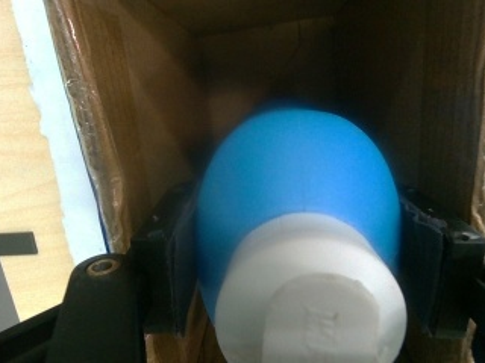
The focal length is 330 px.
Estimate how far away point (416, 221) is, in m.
0.082
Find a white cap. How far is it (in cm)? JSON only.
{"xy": [309, 307], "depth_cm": 5.7}
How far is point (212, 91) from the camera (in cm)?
23.2
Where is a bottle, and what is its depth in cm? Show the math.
Pixel: (303, 176)
Opposite edges: (198, 238), (399, 232)
Size in pixels = sqrt((399 - 198)**2 + (238 - 232)**2) = 201 px
Physical size ~ 5.3 cm
Distance = focal length * physical size / size in pixels = 330 * 5.3 / 201 = 8.7 cm
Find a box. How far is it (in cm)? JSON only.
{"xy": [173, 64], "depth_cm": 15.1}
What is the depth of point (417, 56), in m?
0.106
